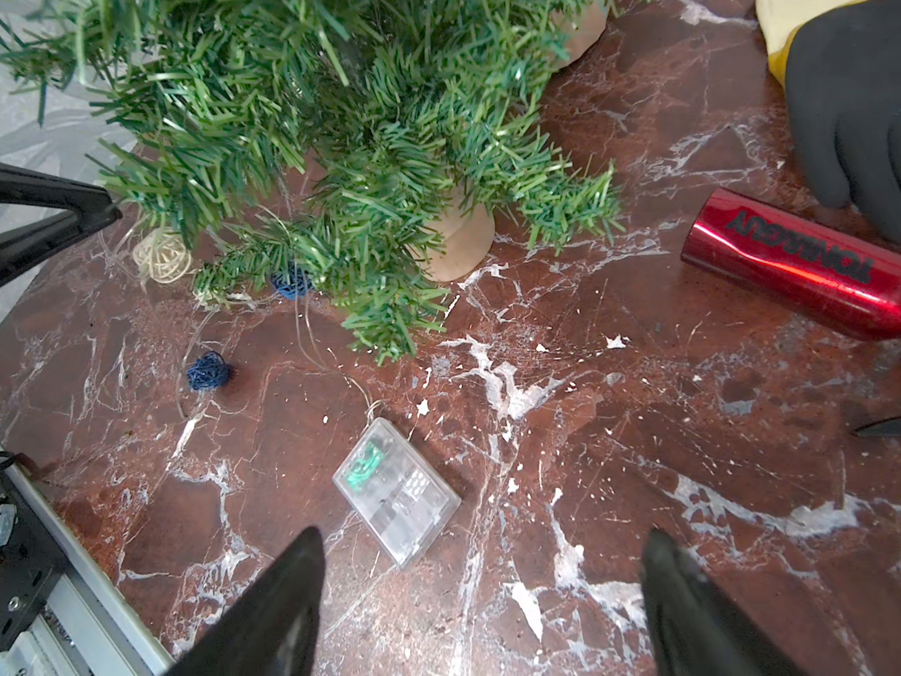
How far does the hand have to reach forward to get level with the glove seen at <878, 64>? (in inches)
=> About 9 inches.
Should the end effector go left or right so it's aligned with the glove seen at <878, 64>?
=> Right.
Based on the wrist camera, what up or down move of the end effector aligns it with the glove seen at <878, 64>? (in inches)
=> Up: 4 inches.
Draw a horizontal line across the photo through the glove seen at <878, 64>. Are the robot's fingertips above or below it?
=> Below.
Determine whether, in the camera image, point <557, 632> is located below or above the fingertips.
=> Below.
